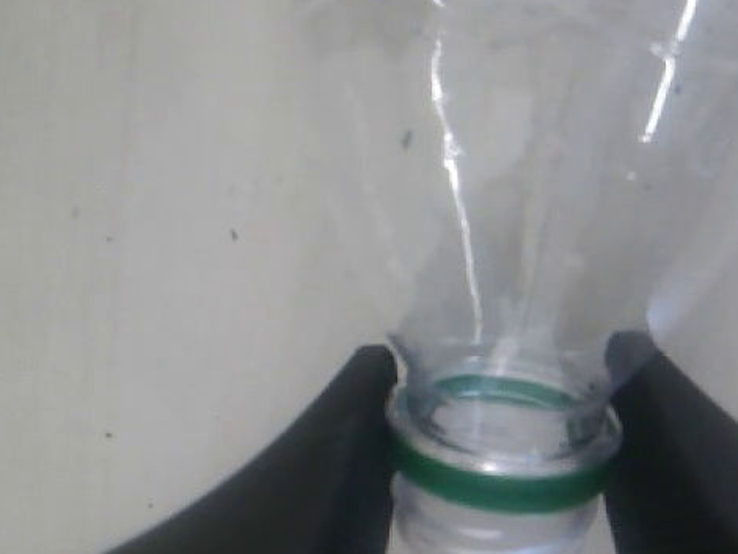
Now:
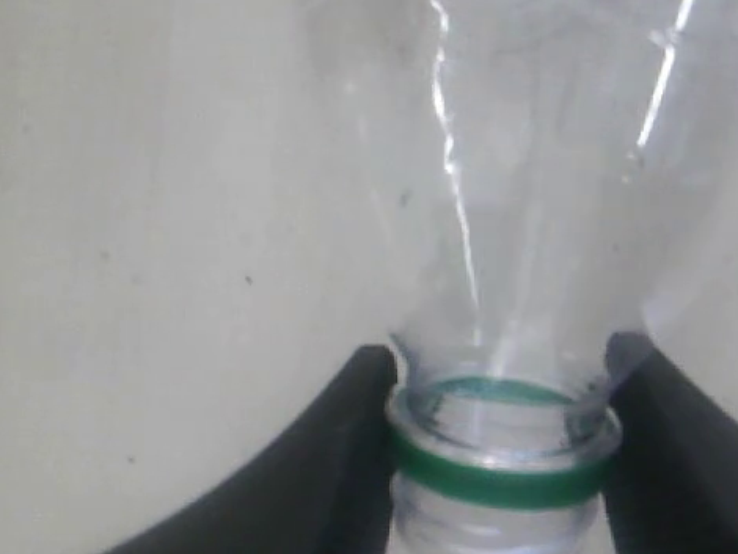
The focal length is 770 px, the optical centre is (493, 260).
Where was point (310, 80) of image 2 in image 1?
[293, 6]
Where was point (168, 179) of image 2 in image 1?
[140, 124]
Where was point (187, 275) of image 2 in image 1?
[166, 231]
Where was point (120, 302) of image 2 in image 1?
[93, 263]
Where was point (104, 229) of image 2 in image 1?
[73, 183]
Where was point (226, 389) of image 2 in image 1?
[214, 356]
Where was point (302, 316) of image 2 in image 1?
[294, 273]
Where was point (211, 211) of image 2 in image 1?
[189, 158]
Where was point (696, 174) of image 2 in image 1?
[736, 99]
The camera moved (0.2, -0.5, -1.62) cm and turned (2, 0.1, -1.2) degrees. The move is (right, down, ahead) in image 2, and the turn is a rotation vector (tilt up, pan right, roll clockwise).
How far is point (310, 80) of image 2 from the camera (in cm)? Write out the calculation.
Same point in image 1: (293, 6)
Lens distortion: small
Corrected for the turn = (293, 6) rotated by (-2, -0.1, 1.2) degrees = (299, 31)
Parallax in y = 31 - 80 = -49 px
Pixels from centre = 31 - 260 = -229 px
Depth = (focal length · move down - pixels from centre · move ahead) / parallax = (770 · (-0.5) - (-229) · (-1.62)) / (-49) = (-385 - 370.98) / (-49) = -755.98 / (-49) = 15.4 cm
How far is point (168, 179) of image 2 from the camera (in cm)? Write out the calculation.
Same point in image 1: (140, 124)
Lens distortion: small
Corrected for the turn = (140, 124) rotated by (-2, -0.1, 1.2) degrees = (143, 144)
Parallax in y = 144 - 179 = -35 px
Pixels from centre = 144 - 260 = -116 px
Depth = (focal length · move down - pixels from centre · move ahead) / parallax = (770 · (-0.5) - (-116) · (-1.62)) / (-35) = (-385 - 187.92) / (-35) = -572.92 / (-35) = 16.4 cm
